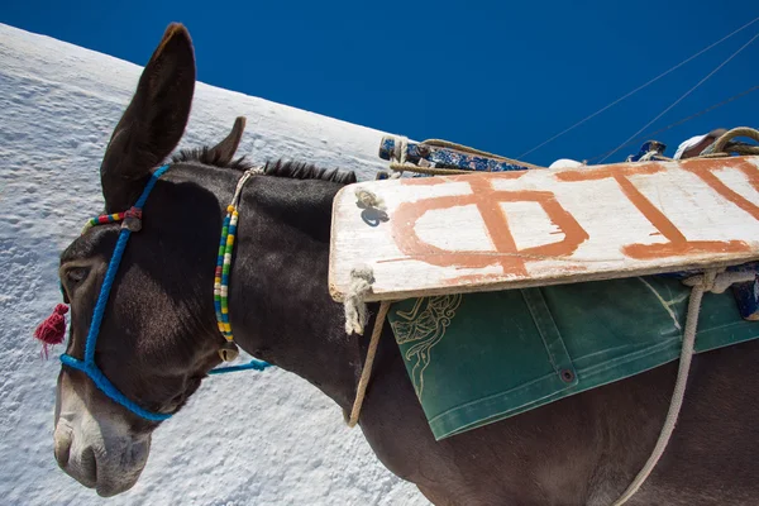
How far back from the lens is the blue halter? Answer in cm. I'd estimate 70.8 cm.
Tell me the distance from the viewpoint to the red tassel. Answer in cm. Approximately 85.0 cm.
Between the spot at 595,382 and the spot at 170,55, what's closest to the camera? The spot at 595,382 is closest.
